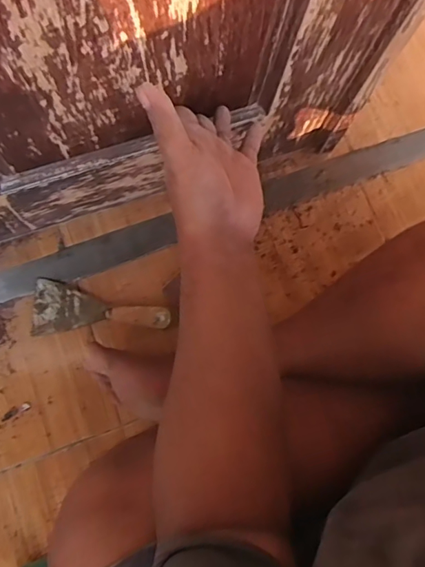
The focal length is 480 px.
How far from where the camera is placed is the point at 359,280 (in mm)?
521

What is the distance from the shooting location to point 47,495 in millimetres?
561

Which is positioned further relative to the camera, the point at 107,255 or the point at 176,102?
the point at 107,255

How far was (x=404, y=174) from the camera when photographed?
665mm

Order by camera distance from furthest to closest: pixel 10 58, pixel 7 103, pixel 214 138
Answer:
pixel 214 138 > pixel 7 103 > pixel 10 58

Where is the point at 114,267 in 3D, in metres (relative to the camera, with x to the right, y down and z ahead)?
(-0.121, -0.020, 0.592)

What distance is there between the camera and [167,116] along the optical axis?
332 mm

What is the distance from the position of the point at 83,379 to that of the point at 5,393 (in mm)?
94

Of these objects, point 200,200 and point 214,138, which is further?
point 214,138

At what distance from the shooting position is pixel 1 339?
0.578m

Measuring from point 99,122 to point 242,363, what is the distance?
245mm

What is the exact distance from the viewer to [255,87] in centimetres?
46.1

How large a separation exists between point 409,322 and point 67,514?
342mm

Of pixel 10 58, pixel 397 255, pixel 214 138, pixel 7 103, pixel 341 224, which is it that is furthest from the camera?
pixel 341 224

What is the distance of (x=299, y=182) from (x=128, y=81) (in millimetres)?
324

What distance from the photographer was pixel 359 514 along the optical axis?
31.4 cm

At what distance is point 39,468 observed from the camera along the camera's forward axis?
1.848 feet

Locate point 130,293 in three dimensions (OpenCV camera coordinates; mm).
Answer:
(-106, 12, 619)

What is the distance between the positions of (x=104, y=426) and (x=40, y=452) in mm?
79

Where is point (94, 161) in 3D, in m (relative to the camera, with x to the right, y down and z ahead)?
(-0.121, -0.125, 0.483)

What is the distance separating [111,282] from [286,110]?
0.287 m

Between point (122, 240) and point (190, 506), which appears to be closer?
point (190, 506)

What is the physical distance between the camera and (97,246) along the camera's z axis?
0.595 meters
